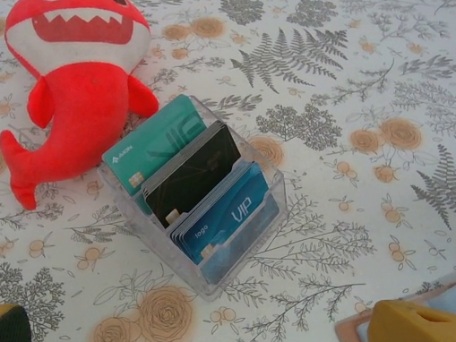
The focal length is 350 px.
[request] For the red shark plush at (75,32) to end up horizontally centred in the image, which way sideways does it need to move?
[reply] Right.
[request] For the card holder at (207,277) to reach the location of the red shark plush at (75,32), what distances along the camera's left/right, up/down and forward/back are needed?
[reply] Left by 4.3 inches, then up by 7.7 inches, then forward by 1.9 inches.
